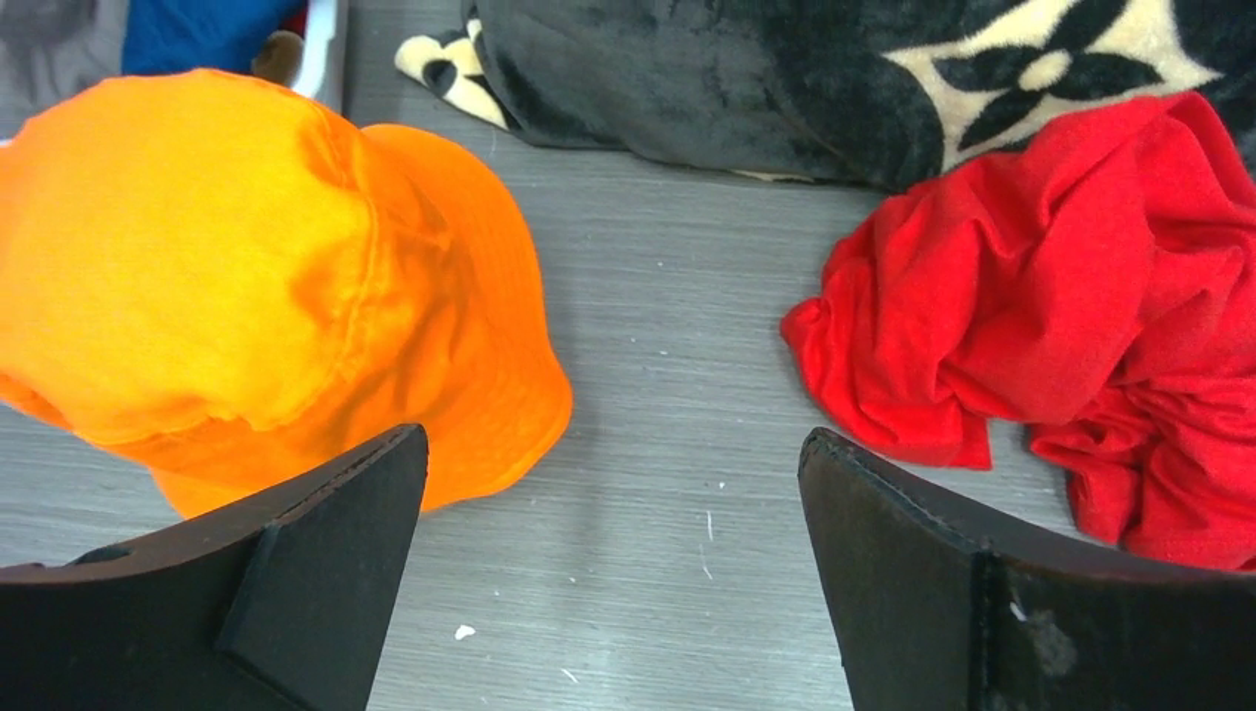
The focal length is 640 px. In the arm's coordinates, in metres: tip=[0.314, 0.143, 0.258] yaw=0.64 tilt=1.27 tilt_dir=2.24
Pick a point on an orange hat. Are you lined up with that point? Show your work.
Orange hat: pixel (273, 273)
Where the gripper would land if lowered vertically: (643, 553)
Offset right in the image ~ -0.104 m
Offset up in the image ~ 0.059 m
Image right, in the arm's axes = (cos(yaw), sin(yaw)) = (cos(0.64), sin(0.64)) = (0.802, 0.597)
Image up, in the arm's axes = (-sin(yaw), cos(yaw)) = (-0.597, 0.802)
Move = offset right * image right + offset up * image up = -0.104 * (0.802, 0.597) + 0.059 * (-0.597, 0.802) = (-0.119, -0.015) m
Target = tip + move = (0.314, 0.143) + (-0.119, -0.015) = (0.195, 0.128) m
Distance to move = sqrt((-0.119)**2 + (-0.015)**2) = 0.120 m
Lined up (within 0.02 m)? 0.120 >= 0.02, so no
